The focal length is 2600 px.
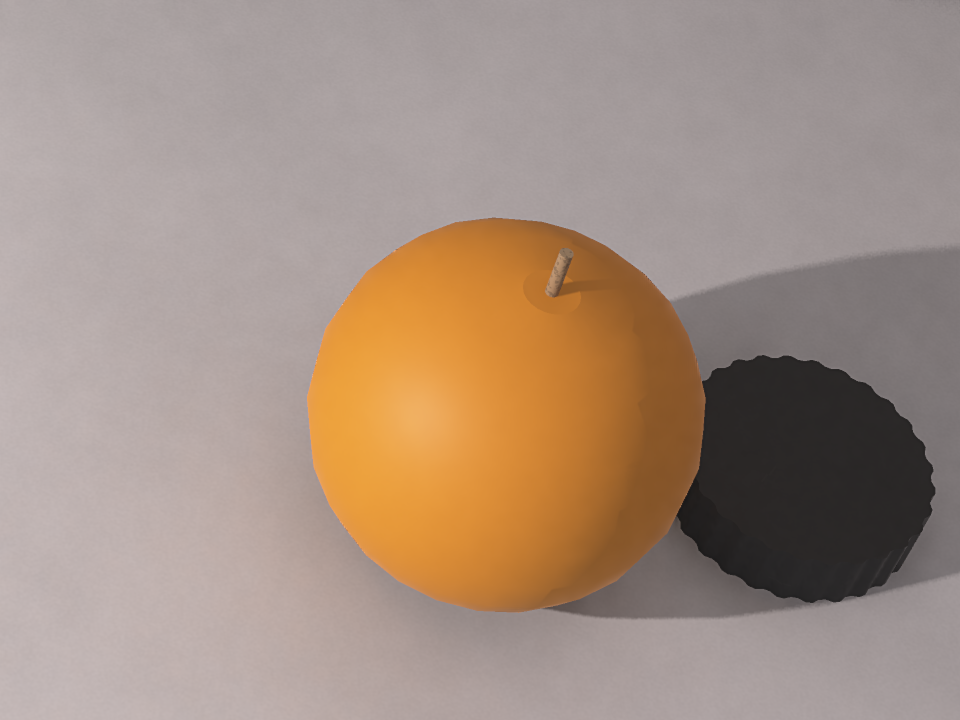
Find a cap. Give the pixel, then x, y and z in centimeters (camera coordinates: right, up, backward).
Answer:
(805, 480), at (6.5, -2.4, -52.0)

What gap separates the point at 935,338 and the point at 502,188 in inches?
3.99

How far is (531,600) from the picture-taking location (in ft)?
1.54

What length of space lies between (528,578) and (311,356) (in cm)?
8.8

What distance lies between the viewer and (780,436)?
0.53m

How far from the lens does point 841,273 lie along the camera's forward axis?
58.2cm

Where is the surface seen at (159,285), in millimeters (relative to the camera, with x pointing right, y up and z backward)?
(-65, 15, -532)

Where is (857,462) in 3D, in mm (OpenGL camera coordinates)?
(76, -21, -527)

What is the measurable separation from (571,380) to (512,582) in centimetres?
3.9

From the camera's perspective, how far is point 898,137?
0.62 metres

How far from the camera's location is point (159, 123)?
0.56 m

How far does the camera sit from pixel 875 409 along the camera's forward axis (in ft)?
1.76

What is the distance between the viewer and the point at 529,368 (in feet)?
1.48

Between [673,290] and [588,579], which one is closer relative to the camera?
[588,579]

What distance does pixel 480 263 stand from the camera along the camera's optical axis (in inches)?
18.22

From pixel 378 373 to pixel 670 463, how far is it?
0.06 m

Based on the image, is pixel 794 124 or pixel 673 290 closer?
pixel 673 290

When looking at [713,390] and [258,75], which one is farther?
[258,75]
